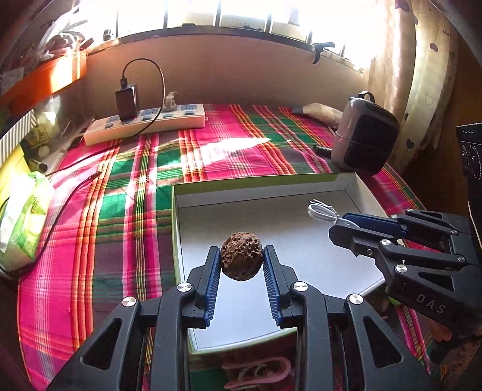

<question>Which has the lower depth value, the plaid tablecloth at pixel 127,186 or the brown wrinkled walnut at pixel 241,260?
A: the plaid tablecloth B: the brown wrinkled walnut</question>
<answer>B</answer>
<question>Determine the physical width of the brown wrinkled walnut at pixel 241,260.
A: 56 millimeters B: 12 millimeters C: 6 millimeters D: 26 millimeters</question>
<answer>D</answer>
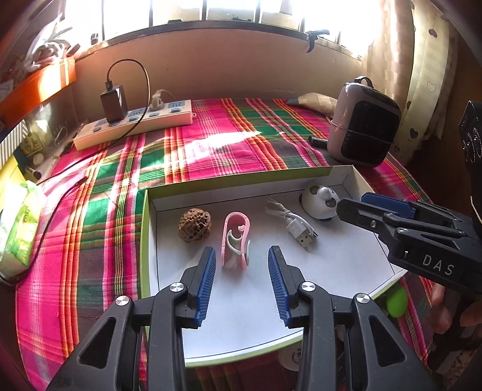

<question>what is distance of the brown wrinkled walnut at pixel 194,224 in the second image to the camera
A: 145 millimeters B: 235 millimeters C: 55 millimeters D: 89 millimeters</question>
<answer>A</answer>
